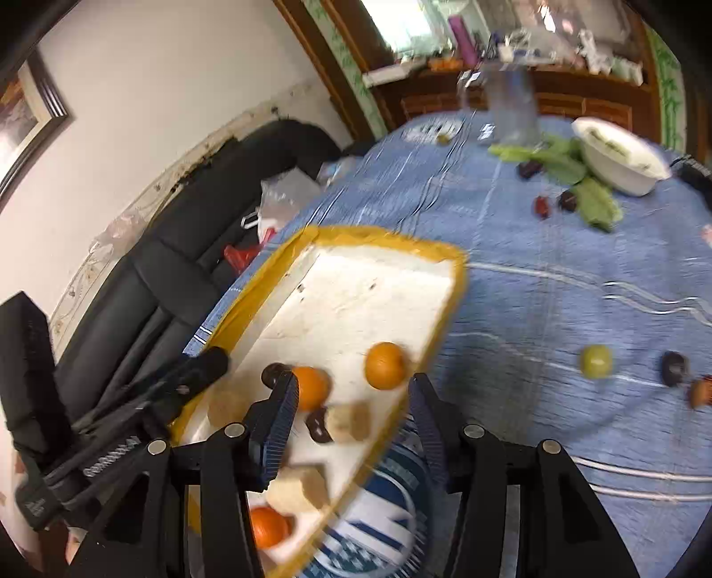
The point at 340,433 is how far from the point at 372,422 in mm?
Roughly 31 mm in a straight line.
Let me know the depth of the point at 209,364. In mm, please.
Maybe 139 mm.
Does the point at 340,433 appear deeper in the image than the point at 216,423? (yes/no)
no
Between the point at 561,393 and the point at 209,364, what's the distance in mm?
It comes to 220 mm.
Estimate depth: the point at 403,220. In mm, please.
302 mm from the camera.
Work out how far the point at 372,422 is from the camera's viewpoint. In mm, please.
182 mm.
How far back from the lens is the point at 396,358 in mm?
About 179 mm from the camera.
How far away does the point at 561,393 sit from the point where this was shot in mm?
I'd say 134 mm.
